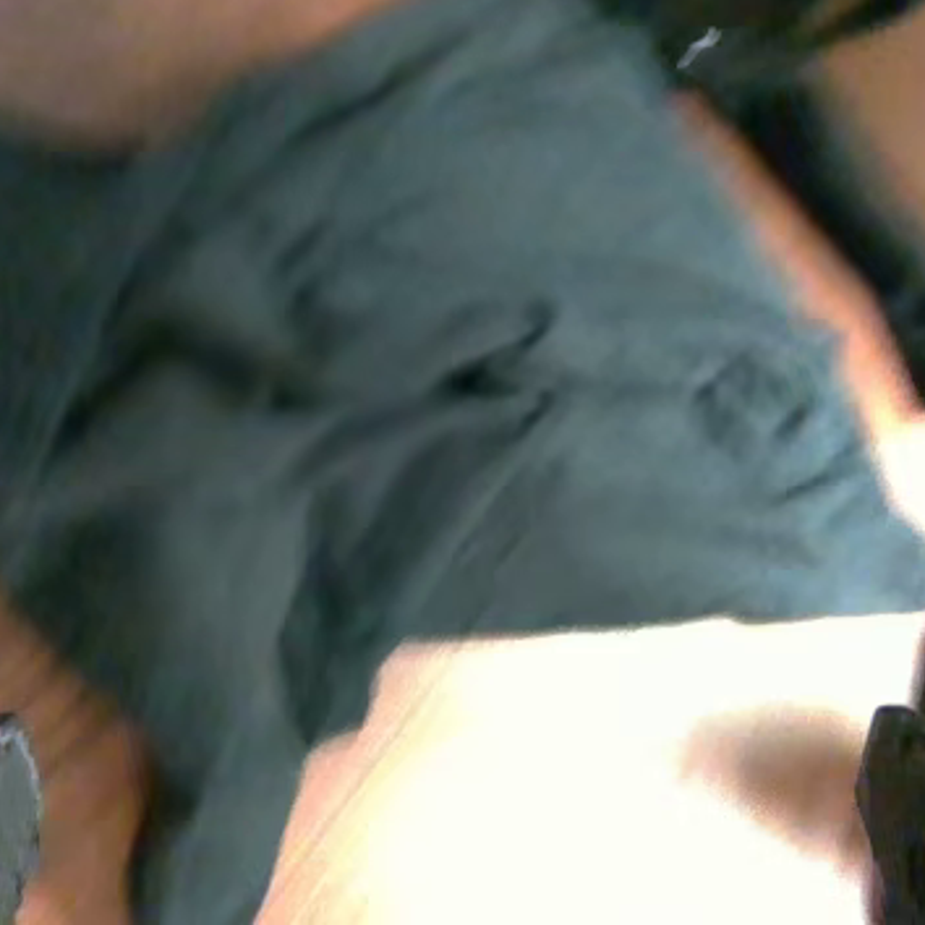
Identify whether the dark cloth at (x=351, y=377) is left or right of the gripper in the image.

I'd say left.

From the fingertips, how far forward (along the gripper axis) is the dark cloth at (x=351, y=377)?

20.5 centimetres along the approach axis.

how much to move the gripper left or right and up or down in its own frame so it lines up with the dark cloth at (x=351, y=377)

Move 3.6 centimetres to the left and 3.3 centimetres down.

